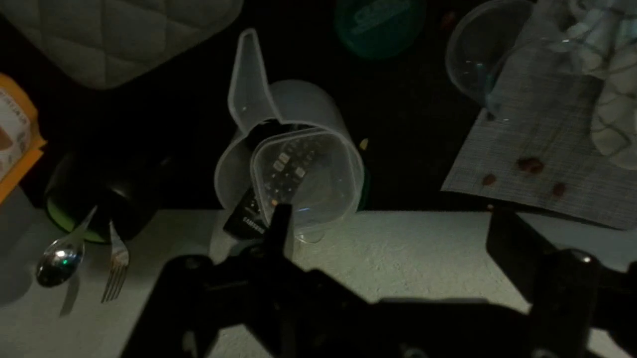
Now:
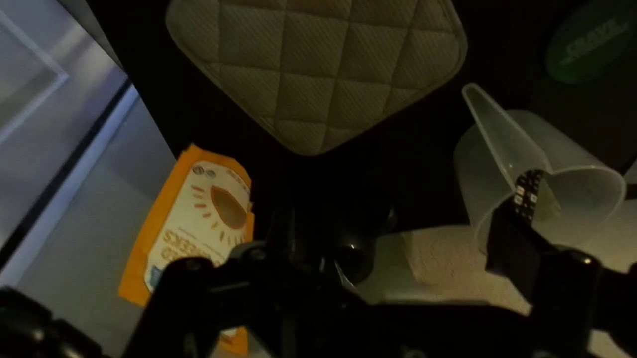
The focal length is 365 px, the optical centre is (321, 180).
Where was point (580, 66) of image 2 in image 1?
[372, 40]
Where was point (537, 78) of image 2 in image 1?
[332, 46]
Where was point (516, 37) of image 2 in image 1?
out of view
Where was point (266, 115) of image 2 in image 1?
[29, 24]
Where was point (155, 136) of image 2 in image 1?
hidden
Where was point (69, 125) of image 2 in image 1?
out of view
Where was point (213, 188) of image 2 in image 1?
out of view
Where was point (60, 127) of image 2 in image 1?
out of view
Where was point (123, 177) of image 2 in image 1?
out of view
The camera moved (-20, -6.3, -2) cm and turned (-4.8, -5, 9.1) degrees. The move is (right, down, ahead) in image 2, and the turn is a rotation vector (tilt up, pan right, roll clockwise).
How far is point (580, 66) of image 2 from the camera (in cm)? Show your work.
Match in image 1: (372, 40)
Lens distortion: small
Corrected for the turn = (372, 40) rotated by (4.8, 5, -9.1) degrees = (381, -8)
Shift in x = 381 - 580 = -199 px
Pixels from centre = 381 - 321 = 60 px
Depth = (focal length * move right - pixels from centre * move ahead) / shift = (365 * (-20) - 60 * (-2)) / (-199) = (-7300 - (-120)) / (-199) = -7180 / (-199) = 36.1 cm
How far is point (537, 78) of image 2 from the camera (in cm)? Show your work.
Match in image 1: (332, 46)
Lens distortion: small
Corrected for the turn = (332, 46) rotated by (4.8, 5, -9.1) degrees = (340, 7)
Shift in x = 340 - 537 = -197 px
Pixels from centre = 340 - 321 = 19 px
Depth = (focal length * move right - pixels from centre * move ahead) / shift = (365 * (-20) - 19 * (-2)) / (-197) = (-7300 - (-38)) / (-197) = -7262 / (-197) = 36.9 cm
